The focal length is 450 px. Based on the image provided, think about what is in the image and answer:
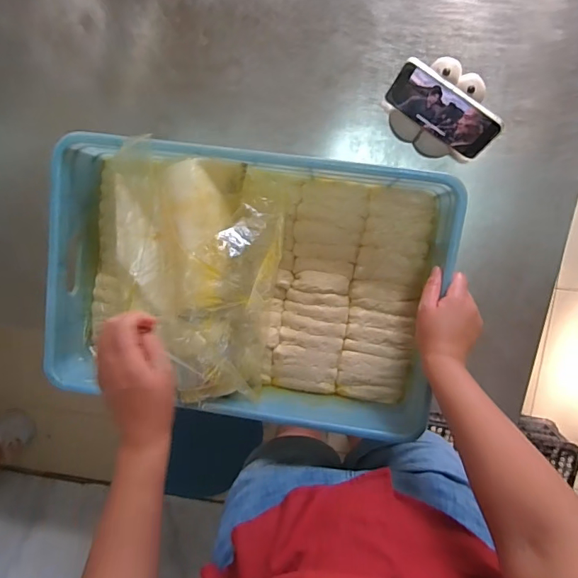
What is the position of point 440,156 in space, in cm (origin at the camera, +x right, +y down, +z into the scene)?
(22.2, -19.4, 65.5)

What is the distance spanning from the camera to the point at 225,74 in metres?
0.66

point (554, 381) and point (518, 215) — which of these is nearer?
point (518, 215)

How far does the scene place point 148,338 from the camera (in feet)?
1.43

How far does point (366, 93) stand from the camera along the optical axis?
0.65m

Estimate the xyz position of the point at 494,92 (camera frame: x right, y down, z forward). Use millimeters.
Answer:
(297, -284, 645)

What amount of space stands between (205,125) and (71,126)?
19.6 centimetres

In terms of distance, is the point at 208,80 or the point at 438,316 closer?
the point at 438,316

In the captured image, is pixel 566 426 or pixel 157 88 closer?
pixel 157 88

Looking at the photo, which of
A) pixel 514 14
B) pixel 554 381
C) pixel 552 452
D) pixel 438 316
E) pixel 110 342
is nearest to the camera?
pixel 110 342

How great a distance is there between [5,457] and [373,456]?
1125mm

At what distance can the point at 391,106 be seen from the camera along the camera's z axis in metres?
0.65

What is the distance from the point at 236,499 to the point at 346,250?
37.1 cm

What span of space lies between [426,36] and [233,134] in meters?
0.31

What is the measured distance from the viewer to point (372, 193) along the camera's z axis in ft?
2.04

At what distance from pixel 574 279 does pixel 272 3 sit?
3.766 ft

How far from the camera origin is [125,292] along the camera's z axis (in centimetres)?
56.2

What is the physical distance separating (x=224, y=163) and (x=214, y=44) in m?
0.23

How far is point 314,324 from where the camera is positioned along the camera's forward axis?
0.64 metres

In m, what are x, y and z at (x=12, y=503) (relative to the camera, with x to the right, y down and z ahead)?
(-0.859, 0.668, 1.386)

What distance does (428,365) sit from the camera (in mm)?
516

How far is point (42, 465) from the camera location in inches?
46.30

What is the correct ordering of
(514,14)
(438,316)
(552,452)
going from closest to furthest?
1. (438,316)
2. (514,14)
3. (552,452)
